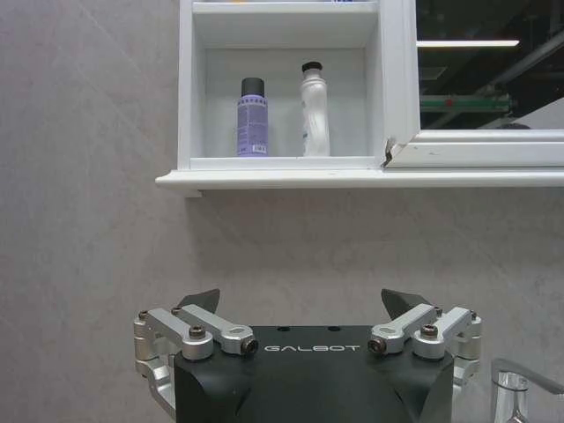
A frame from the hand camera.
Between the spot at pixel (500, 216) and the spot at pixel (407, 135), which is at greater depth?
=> the spot at pixel (500, 216)
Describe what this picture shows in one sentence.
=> A black and silver robot gripper points toward a white wall cabinet whose open shelf holds a purple bottle and a white bottle, against a grey wall.
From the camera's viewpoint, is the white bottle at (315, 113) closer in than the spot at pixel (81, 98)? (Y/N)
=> Y
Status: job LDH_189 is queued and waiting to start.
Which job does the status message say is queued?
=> The queued job is LDH_189.
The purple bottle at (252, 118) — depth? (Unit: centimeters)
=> 48.6cm
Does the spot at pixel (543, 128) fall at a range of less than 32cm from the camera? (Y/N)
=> N
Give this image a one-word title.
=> Gripper
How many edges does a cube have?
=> A cube has 12 edges.
